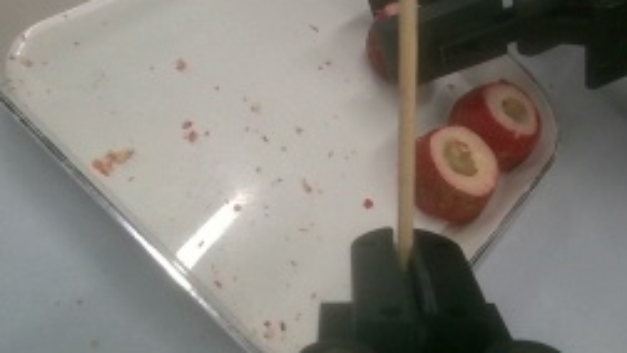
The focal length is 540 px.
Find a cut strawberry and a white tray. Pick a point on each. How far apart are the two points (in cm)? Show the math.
Cut strawberry: pixel (456, 165), depth ≈ 17.7 cm
White tray: pixel (170, 58), depth ≈ 17.0 cm
Gap in the image plane ≈ 9.7 cm
Depth gap = 17.7 - 17.0 = 0.7 cm
Distance = √(gap in the image plane² + depth gap²) = √(9.7² + 0.7²) = 9.7 cm
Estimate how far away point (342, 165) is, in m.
0.176
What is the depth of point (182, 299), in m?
0.143
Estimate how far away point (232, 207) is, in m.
0.156
